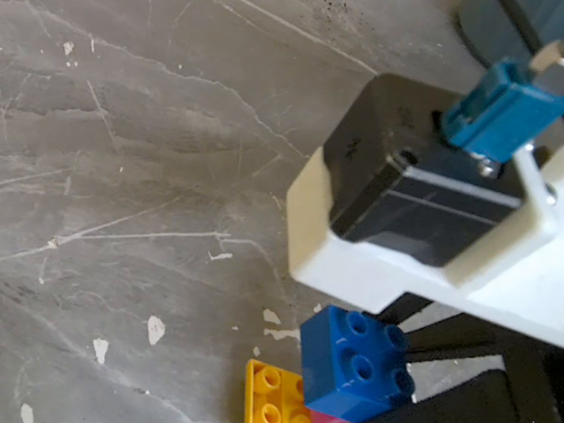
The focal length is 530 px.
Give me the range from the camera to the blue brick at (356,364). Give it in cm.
The depth is 21.1cm.
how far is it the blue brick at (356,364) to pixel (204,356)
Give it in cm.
roughly 8.1cm
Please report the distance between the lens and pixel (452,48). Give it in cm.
Pixel (452,48) sits about 52.0cm away.
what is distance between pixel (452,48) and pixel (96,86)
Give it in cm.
My estimate is 33.0cm.
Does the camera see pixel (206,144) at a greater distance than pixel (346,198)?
Yep
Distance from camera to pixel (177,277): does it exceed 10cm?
Yep
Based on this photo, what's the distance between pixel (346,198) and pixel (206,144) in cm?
Roughly 19.6cm.
